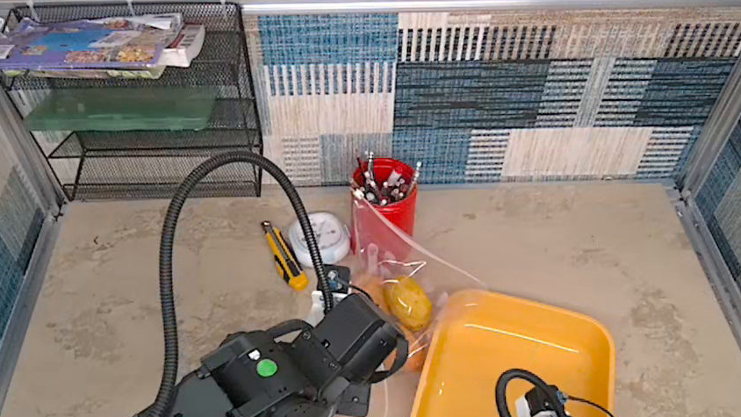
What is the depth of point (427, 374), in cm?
91.0
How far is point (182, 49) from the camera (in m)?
0.846
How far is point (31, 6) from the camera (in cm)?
93.2
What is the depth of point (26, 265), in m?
1.184
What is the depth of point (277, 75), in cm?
108.5
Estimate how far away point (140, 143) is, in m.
1.171
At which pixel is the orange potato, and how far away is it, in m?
(370, 282), 0.984 m
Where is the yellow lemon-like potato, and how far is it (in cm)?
(407, 302), 95.6 cm
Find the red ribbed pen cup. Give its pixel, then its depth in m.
(384, 190), 1.015 m
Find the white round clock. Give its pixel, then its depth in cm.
(329, 238), 111.9 cm
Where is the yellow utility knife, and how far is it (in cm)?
(285, 261), 110.2 cm
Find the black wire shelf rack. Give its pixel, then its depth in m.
(139, 99), 1.053 m
